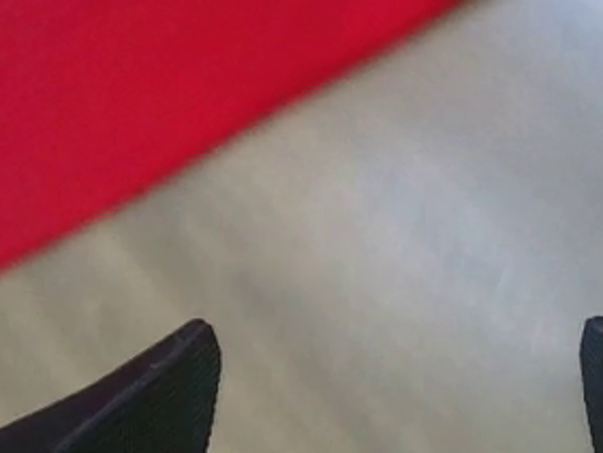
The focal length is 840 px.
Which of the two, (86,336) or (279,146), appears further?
(86,336)

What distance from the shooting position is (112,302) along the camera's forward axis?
1.217 ft

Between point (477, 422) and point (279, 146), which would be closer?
point (477, 422)

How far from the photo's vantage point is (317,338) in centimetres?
30.1

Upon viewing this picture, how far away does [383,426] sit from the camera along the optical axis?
0.933 ft

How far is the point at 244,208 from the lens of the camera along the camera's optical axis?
0.322m

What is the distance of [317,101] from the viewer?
29.9 cm

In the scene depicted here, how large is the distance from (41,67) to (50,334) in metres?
0.119

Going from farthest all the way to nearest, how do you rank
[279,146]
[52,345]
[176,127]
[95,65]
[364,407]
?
1. [52,345]
2. [95,65]
3. [176,127]
4. [279,146]
5. [364,407]

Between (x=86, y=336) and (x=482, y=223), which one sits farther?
(x=86, y=336)

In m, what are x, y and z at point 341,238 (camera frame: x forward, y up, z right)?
(0.294, -0.004, 0.014)

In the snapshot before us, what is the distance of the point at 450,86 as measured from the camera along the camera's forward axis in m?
0.265

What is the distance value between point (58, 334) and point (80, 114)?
100 millimetres

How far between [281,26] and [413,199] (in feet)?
0.268

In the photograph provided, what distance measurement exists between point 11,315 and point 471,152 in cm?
25.3

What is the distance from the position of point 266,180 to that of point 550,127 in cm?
11.3

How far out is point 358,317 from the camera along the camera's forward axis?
29.0 cm

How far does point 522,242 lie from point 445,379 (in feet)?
0.172

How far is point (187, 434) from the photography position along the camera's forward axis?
13.2 cm

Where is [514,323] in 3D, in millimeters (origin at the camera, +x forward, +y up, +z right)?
(253, -30, 66)

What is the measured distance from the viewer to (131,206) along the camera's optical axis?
1.185ft

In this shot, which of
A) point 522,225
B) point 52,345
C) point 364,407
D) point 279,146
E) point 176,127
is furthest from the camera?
point 52,345

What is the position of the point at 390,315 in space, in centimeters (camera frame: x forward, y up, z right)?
(28.1, -3.0, 3.0)
